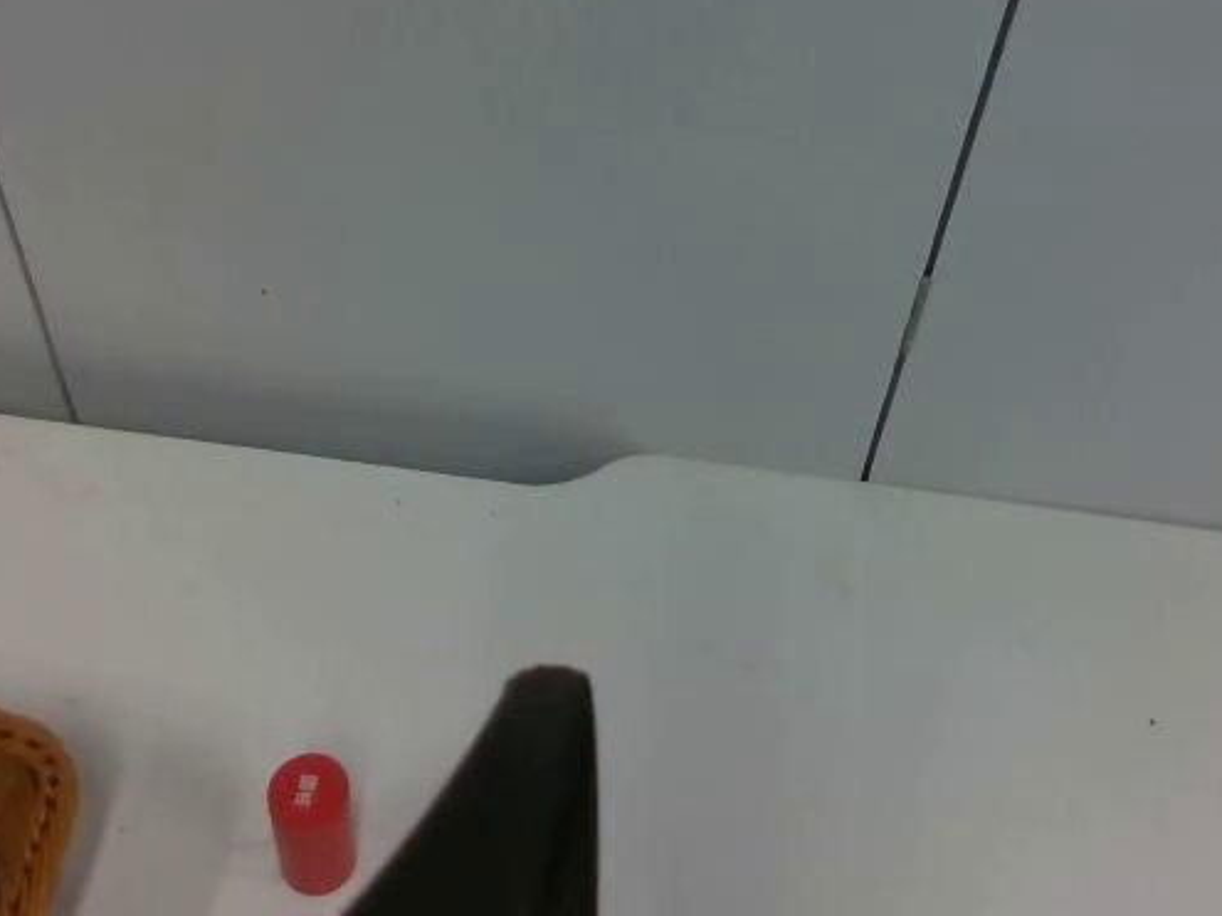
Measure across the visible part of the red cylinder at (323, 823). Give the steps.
True size ≈ 2.9 cm
Opposite edges: (272, 828), (353, 821)
Size in pixels = sqrt((353 - 272)^2 + (828 - 821)^2) = 81 px
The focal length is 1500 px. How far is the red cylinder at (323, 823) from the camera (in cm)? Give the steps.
Depth = focal length * true size / size in pixels = 1500 * 2.9 / 81 = 53.7 cm
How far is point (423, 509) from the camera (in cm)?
71.8
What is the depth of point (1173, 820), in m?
0.640
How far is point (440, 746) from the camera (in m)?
0.635
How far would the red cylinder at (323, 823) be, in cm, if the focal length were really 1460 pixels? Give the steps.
Depth = focal length * true size / size in pixels = 1460 * 2.9 / 81 = 52.3 cm
